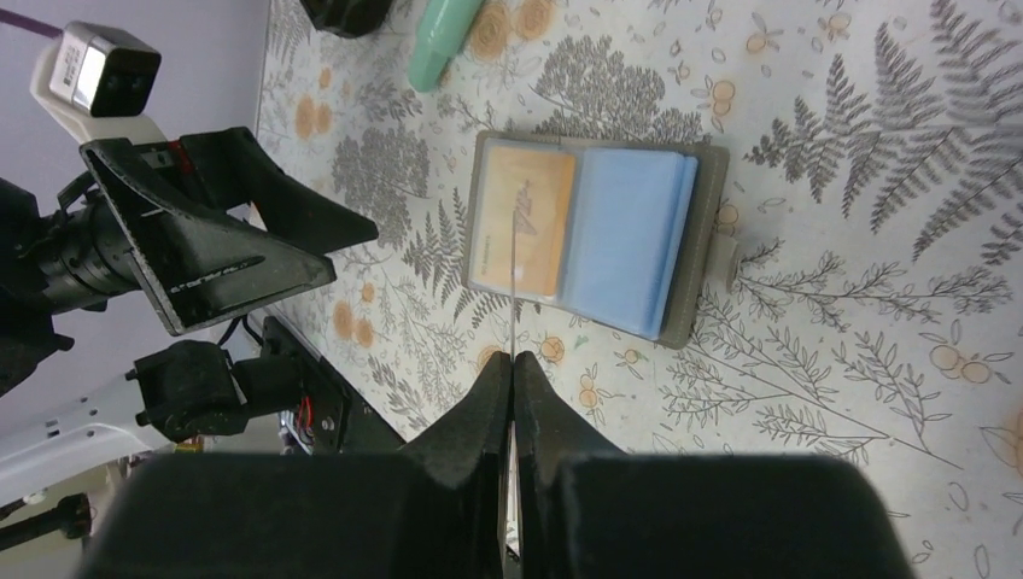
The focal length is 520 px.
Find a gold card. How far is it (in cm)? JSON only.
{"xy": [524, 192], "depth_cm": 31.7}
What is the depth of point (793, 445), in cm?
24.2
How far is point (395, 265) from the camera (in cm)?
45.2
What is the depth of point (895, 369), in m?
0.213
